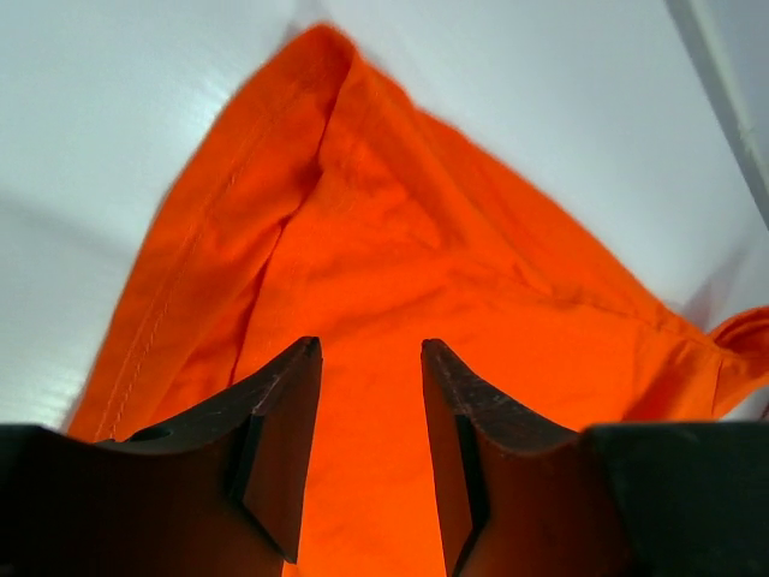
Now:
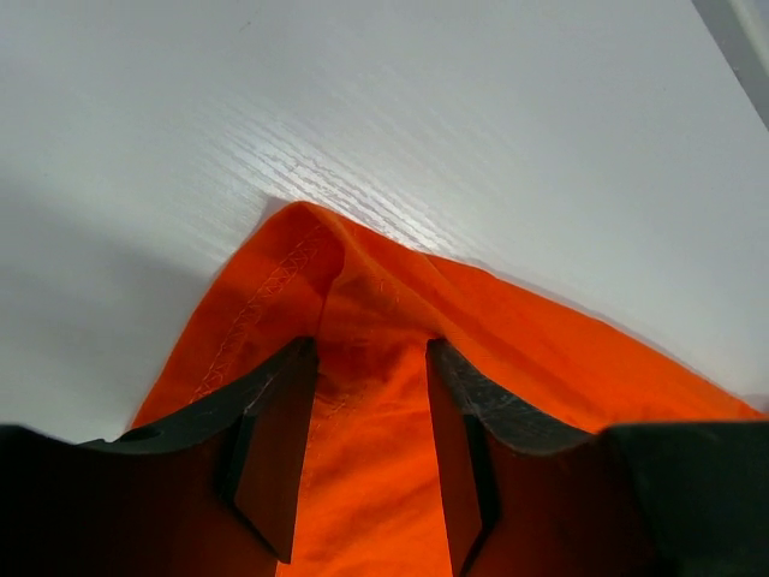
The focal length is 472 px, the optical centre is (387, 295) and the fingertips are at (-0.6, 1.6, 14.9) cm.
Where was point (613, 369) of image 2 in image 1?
[557, 241]
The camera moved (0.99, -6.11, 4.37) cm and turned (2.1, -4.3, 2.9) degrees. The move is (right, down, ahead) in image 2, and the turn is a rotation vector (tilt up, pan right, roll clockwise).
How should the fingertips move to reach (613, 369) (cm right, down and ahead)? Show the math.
Match in image 1: (557, 241)
Lens distortion: small
Without the rotation = (557, 241) rotated by (-2.1, 4.3, -2.9) degrees = (595, 247)
Disparity in y = 247 - 369 = -122 px
Pixels from centre = 247 - 295 = -48 px
Depth = (focal length * move down - pixels from centre * move ahead) / disparity = (472 * (-6.11) - (-48) * 4.37) / (-122) = (-2883.92 - (-209.76)) / (-122) = -2674.16 / (-122) = 21.9 cm
Right of the camera = (x - centre x) * depth / focal length = (613 - 387) * 21.9 / 472 = 10.5 cm
Down from the camera = (y - centre y) * depth / focal length = (369 - 295) * 21.9 / 472 = 3.4 cm
From the fingertips = (right, down, depth) - fingertips = (10.5, 3.4, 21.9) - (-0.6, 1.6, 14.9) = (11.1, 1.8, 7.0) cm
Between the fingers? no
